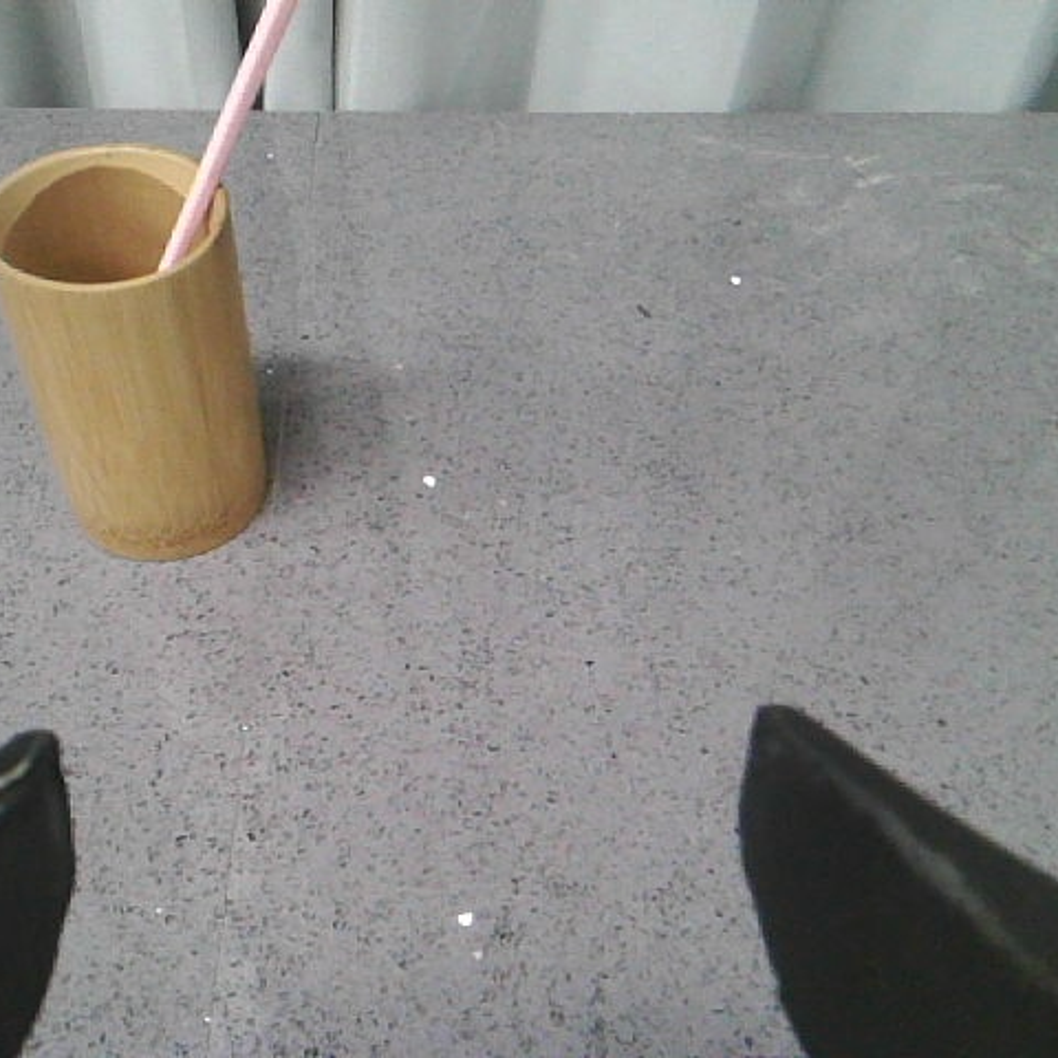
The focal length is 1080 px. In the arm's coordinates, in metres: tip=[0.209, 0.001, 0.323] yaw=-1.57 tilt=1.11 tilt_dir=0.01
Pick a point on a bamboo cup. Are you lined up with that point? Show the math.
Bamboo cup: pixel (133, 351)
Going straight down, the gripper lands: below the image
Offset right in the image: about -0.088 m
Offset up in the image: about 0.204 m
Image right, in the arm's axes = (cos(yaw), sin(yaw)) = (cos(-1.57), sin(-1.57)) = (0.001, -1.000)
Image up, in the arm's axes = (-sin(yaw), cos(yaw)) = (1.000, 0.001)
Move = offset right * image right + offset up * image up = -0.088 * (0.001, -1.000) + 0.204 * (1.000, 0.001) = (0.204, 0.088) m
New position = tip + move = (0.209, 0.001) + (0.204, 0.088) = (0.413, 0.089) m
Length of the move = sqrt(0.204^2 + 0.088^2) = 0.222 m
Lined up (within 0.02 m)? 0.222 >= 0.02, so no
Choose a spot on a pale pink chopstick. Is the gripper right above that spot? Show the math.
Pale pink chopstick: pixel (225, 122)
Going straight down, the gripper lands: below the image
Offset right in the image: about -0.057 m
Offset up in the image: about 0.261 m
Image right, in the arm's axes = (cos(yaw), sin(yaw)) = (cos(-1.57), sin(-1.57)) = (0.001, -1.000)
Image up, in the arm's axes = (-sin(yaw), cos(yaw)) = (1.000, 0.001)
Move = offset right * image right + offset up * image up = -0.057 * (0.001, -1.000) + 0.261 * (1.000, 0.001) = (0.261, 0.057) m
New position = tip + move = (0.209, 0.001) + (0.261, 0.057) = (0.470, 0.058) m
Length of the move = sqrt(0.261^2 + 0.057^2) = 0.267 m
Lined up (within 0.02 m)? 0.267 >= 0.02, so no
